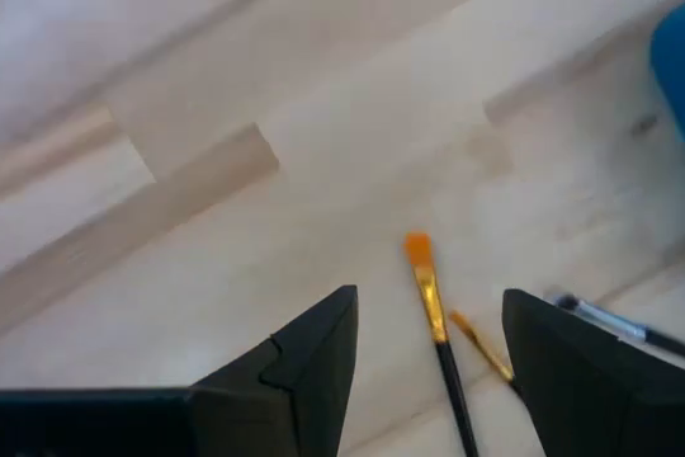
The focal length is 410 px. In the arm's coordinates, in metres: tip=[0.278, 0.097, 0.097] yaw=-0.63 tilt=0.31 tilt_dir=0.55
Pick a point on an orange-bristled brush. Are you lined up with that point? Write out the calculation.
Orange-bristled brush: pixel (417, 240)
Where the gripper would land: (393, 259)
Gap right in the picture ≈ 0.012 m
Gap up in the picture ≈ 0.010 m
Picture right, in the arm's axes = (cos(yaw), sin(yaw)) = (cos(-0.63), sin(-0.63)) = (0.808, -0.589)
Picture up, in the arm's axes = (-sin(yaw), cos(yaw)) = (0.589, 0.808)
Move = gap right * picture right + gap up * picture up = 0.012 * (0.808, -0.589) + 0.010 * (0.589, 0.808) = (0.016, 0.001) m
Goal = tip + move = (0.278, 0.097) + (0.016, 0.001) = (0.294, 0.098) m
Length of the move = sqrt(0.016^2 + 0.001^2) = 0.016 m
Lined up (within 0.02 m)? 0.016 < 0.02, so yes
